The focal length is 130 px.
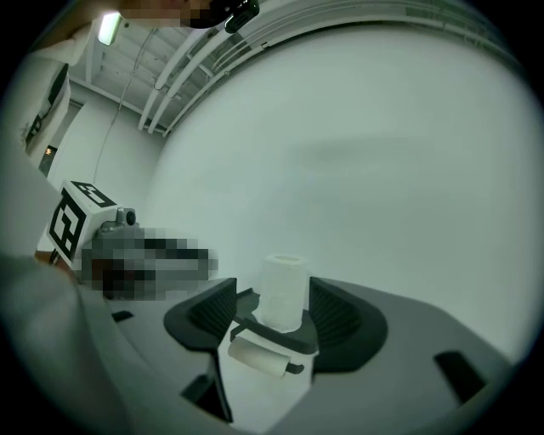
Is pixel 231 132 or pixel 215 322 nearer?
pixel 215 322

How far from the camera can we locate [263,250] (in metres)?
0.269

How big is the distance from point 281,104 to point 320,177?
308 mm

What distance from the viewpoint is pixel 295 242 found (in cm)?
23.7

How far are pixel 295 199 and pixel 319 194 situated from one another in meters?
0.048

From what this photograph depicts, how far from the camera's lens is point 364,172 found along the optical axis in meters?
0.196

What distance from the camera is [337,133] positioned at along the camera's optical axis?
0.231m

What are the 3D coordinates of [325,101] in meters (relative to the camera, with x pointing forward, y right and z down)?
(0.259, 0.141, -0.304)

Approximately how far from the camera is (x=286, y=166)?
279mm

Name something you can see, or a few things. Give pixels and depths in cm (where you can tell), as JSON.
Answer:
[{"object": "thin tube", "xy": [255, 357]}, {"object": "roll", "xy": [282, 288], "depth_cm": 15.9}, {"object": "holder", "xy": [293, 338]}]

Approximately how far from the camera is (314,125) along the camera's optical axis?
0.262 meters

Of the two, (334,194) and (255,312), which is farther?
(334,194)

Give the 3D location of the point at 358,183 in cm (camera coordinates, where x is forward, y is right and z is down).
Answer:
(19.9, 15.1, -5.7)

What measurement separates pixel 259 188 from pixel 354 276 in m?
0.267

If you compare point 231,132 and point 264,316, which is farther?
point 231,132

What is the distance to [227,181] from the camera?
0.376 m

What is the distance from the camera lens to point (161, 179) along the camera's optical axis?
3.000 feet

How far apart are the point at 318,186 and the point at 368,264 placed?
16.3cm
